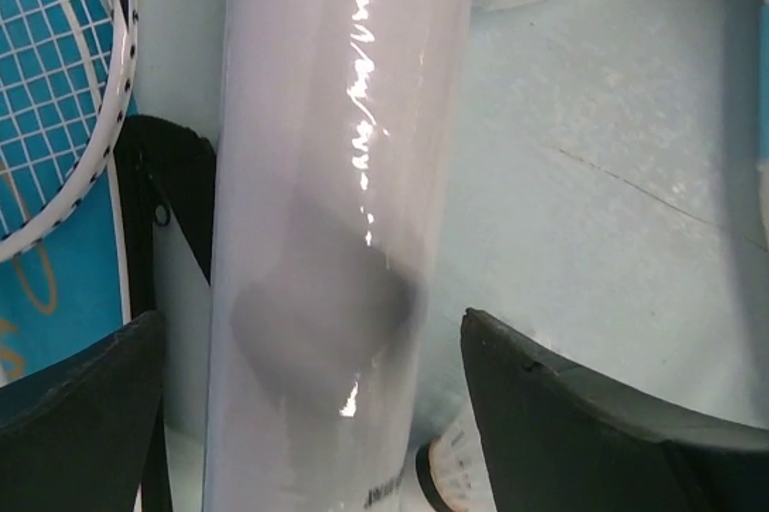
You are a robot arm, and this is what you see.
Input: Interpolating halfway from the white tube toward the white racket, is the new point to the left or right of where you started?
Output: left
Input: Which horizontal direction in the camera image points from the white racket toward the white tube: right or left?
Output: right
